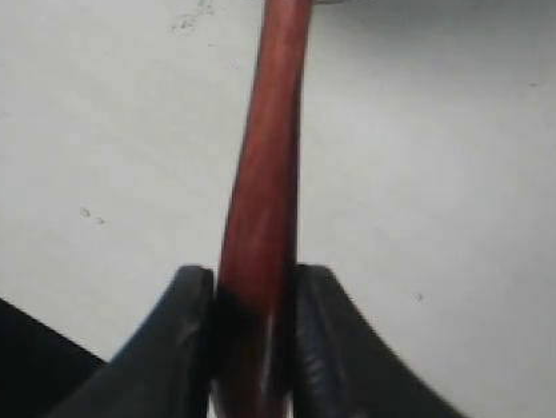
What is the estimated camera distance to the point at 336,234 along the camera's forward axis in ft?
0.966

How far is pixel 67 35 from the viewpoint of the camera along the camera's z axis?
0.267 m

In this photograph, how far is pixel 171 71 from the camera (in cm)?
27.0

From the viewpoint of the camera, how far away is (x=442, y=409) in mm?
77

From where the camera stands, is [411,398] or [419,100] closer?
[411,398]

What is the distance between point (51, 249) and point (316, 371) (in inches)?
9.40

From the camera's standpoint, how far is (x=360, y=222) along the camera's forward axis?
292 mm

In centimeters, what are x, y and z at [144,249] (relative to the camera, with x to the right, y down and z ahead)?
(-6.1, 1.8, 30.2)

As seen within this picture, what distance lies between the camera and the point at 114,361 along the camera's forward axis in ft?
0.281

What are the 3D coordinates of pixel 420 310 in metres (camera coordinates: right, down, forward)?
(0.064, 0.045, 0.306)

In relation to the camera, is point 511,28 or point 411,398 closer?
point 411,398

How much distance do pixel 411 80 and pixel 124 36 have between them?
0.120 m

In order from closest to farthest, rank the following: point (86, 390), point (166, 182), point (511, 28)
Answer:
1. point (86, 390)
2. point (511, 28)
3. point (166, 182)

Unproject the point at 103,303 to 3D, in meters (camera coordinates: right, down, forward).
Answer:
(-0.082, 0.044, 0.314)

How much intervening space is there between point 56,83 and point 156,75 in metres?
0.044

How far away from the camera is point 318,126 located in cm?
27.6

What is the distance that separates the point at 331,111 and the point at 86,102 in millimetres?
105

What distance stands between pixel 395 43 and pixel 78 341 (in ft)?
0.664

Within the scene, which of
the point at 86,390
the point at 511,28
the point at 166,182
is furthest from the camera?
the point at 166,182

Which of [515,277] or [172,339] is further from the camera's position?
[515,277]

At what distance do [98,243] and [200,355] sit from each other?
221mm

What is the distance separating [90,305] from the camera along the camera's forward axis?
0.315 meters

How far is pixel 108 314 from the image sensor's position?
0.316 m
